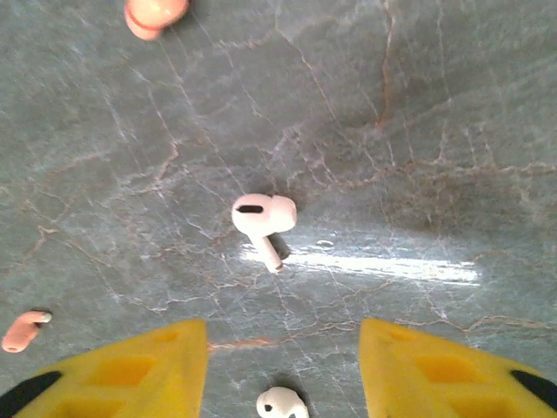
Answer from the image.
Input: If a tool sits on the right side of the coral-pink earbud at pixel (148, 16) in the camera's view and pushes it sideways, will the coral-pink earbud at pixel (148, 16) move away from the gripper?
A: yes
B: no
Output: A
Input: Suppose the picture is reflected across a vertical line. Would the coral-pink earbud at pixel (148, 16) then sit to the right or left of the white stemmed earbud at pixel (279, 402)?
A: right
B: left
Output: A
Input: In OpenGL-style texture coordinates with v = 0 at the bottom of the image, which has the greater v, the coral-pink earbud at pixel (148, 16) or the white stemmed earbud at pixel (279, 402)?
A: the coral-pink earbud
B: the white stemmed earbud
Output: A
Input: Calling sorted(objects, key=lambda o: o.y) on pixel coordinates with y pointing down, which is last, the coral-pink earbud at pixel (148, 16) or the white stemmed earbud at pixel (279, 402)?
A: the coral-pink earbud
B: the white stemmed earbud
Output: B
